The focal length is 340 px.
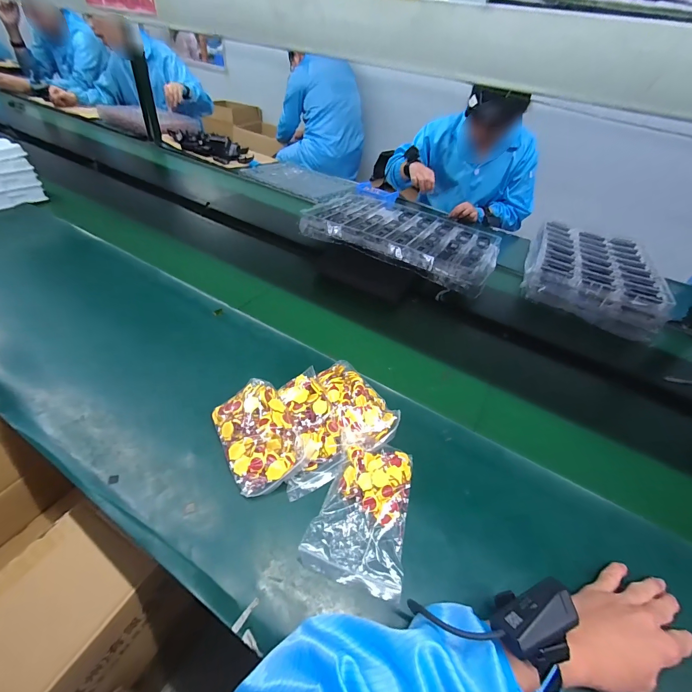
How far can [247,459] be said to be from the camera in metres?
0.419

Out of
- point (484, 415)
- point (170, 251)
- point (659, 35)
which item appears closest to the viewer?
point (659, 35)

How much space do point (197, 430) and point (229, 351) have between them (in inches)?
6.09

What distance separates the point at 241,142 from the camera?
2.408m

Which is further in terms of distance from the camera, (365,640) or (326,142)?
(326,142)

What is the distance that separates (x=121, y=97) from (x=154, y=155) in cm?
71.4

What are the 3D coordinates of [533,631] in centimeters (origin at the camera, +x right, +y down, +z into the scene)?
(15.3, 23.2, 27.4)

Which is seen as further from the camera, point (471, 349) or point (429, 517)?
point (471, 349)

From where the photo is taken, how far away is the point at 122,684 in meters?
0.555

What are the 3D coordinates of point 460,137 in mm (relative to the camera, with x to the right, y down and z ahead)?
(425, -771, 1249)

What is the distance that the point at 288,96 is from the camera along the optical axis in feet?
6.783

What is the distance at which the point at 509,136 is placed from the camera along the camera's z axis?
1147 millimetres

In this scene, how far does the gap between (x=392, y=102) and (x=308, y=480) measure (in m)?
2.586

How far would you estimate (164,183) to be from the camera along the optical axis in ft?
5.439

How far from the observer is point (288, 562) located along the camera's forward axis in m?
0.371

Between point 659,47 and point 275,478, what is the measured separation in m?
0.502

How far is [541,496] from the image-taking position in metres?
0.440

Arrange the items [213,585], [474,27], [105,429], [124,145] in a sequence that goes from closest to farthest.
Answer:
[474,27]
[213,585]
[105,429]
[124,145]

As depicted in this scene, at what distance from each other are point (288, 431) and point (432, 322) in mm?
471

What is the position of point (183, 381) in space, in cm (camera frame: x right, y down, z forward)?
(-25.9, 5.6, 53.7)

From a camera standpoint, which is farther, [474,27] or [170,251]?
[170,251]

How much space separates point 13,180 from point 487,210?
4.720 feet

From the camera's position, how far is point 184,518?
15.35 inches
